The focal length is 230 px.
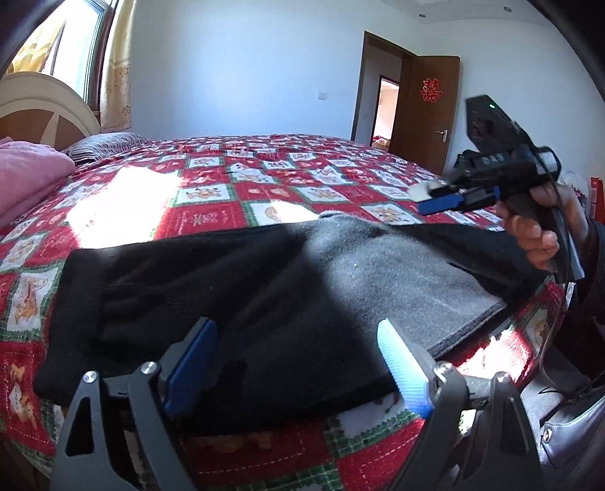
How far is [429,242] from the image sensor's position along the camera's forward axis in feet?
0.775

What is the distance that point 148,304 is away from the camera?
0.397ft

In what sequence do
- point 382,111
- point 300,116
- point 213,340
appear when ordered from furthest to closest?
point 382,111 → point 300,116 → point 213,340

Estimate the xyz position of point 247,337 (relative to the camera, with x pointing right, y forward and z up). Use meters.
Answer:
(-0.028, 0.125, -0.046)

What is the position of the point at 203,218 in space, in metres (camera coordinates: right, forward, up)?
(-0.100, 0.238, 0.044)

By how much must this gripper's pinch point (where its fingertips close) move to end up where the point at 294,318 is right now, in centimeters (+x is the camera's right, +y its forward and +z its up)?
(0.0, 0.9, -0.3)

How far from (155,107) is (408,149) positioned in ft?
9.842

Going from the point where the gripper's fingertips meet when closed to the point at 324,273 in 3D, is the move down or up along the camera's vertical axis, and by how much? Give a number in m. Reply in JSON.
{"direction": "up", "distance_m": 0.023}

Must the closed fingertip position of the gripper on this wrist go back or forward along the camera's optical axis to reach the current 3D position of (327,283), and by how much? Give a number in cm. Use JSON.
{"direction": "forward", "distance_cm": 3.6}

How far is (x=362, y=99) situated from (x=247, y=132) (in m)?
2.929

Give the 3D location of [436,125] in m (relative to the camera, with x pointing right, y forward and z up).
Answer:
(1.650, 2.005, 1.554)

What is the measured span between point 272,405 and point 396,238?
0.648 feet

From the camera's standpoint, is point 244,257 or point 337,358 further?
point 244,257

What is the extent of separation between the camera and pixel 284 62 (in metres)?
1.725

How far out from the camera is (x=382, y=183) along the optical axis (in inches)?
19.73

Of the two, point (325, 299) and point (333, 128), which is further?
point (333, 128)

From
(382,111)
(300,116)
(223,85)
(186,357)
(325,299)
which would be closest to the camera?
(186,357)

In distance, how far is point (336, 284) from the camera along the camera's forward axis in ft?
0.547

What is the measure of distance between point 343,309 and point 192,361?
0.100 metres

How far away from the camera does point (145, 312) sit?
0.117 m

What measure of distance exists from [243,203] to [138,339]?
0.213 meters

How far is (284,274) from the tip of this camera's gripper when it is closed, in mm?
42

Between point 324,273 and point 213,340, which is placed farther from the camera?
point 324,273

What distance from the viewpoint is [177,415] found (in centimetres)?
6.0

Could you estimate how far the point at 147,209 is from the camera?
251 millimetres

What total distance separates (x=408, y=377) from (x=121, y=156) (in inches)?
38.75

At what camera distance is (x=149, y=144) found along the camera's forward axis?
1006 millimetres
